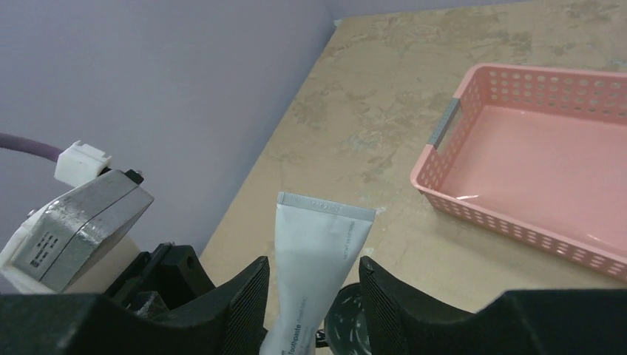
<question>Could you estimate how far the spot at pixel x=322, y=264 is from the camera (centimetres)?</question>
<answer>approx. 14.8cm</answer>
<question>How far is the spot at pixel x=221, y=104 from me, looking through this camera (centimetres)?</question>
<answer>approx. 65.7cm</answer>
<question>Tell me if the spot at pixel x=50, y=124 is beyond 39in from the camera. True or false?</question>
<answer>false</answer>
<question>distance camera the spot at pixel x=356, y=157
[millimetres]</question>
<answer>approx. 587mm</answer>
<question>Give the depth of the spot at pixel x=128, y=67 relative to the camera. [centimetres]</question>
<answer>approx. 51.6cm</answer>
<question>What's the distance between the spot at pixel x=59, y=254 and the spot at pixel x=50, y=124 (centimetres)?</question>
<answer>approx. 45.8cm</answer>
